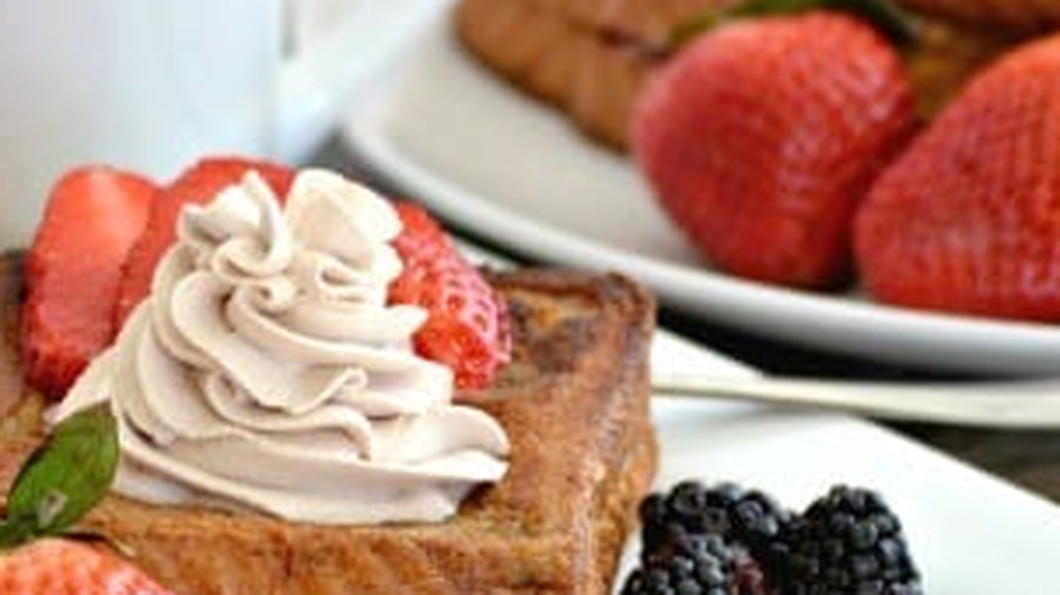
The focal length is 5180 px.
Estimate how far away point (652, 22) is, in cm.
92.7
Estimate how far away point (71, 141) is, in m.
0.829
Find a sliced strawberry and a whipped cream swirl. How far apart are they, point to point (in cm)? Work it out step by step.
Sliced strawberry: at (78, 271), depth ≈ 73.1 cm
Whipped cream swirl: at (288, 369), depth ≈ 68.6 cm
Gap in the image plane ≈ 3.4 cm
Depth gap = 73.1 - 68.6 = 4.5 cm
Total distance = sqrt(gap in the image plane^2 + depth gap^2) = sqrt(3.4^2 + 4.5^2) = 5.6 cm
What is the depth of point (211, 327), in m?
0.688
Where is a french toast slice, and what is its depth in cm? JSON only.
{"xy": [369, 593], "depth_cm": 67.7}
